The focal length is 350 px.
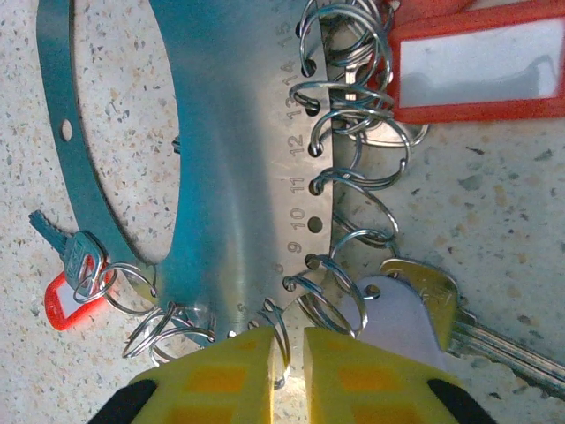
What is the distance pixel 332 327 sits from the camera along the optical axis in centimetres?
9.5

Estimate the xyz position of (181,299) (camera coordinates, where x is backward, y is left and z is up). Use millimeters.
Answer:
(-121, 36, -30)

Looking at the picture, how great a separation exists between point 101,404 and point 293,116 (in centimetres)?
15.1

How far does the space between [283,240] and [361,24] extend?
60 mm

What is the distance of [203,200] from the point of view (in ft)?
0.362

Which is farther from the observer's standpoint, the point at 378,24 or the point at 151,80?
the point at 151,80

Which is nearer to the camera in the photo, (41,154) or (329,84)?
(329,84)

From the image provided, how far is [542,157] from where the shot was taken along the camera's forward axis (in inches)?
2.82

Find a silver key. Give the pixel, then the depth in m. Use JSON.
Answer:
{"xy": [424, 297], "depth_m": 0.084}

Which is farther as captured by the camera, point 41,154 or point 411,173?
point 41,154

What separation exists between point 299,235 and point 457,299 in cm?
4.3

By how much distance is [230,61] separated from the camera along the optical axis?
0.100m

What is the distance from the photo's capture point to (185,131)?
11.0 cm

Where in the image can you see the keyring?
(352, 181)

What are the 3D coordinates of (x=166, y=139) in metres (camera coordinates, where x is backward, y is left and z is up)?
(-0.116, 0.040, 0.026)

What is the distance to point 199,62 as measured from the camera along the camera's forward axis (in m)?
0.104

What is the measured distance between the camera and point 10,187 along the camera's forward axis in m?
0.163

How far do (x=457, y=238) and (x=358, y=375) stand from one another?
0.039 metres

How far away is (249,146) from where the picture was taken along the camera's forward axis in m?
0.102
